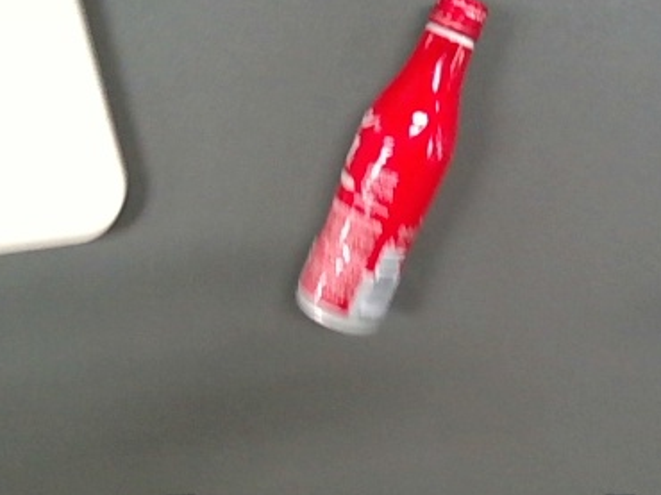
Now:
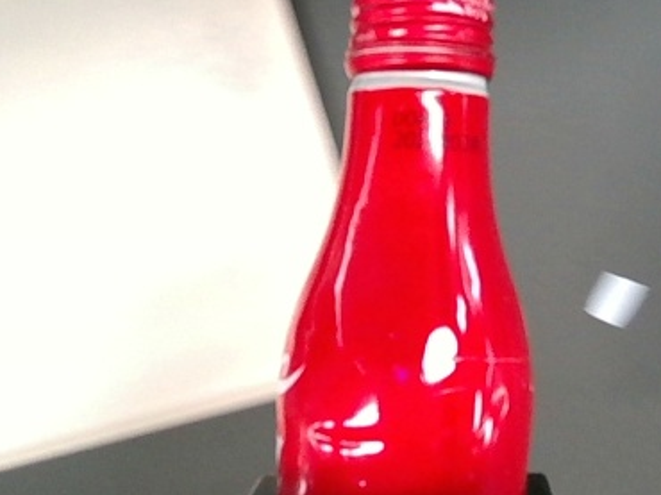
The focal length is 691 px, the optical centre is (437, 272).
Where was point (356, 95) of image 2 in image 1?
moved
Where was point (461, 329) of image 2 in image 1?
moved
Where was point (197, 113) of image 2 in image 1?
out of view
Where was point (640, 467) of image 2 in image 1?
[381, 369]
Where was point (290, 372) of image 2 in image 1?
moved
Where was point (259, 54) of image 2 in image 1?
out of view
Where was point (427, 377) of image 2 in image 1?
moved
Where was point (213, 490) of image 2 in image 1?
out of view
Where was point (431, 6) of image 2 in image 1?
moved
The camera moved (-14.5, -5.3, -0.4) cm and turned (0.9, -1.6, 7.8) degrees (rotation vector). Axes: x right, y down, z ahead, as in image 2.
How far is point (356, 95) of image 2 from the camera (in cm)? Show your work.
In image 1: it moved, so can't triangulate
Depth by eye ≈ 12.7 cm
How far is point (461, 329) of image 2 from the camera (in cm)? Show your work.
In image 1: it moved, so can't triangulate
Depth by eye ≈ 12.2 cm
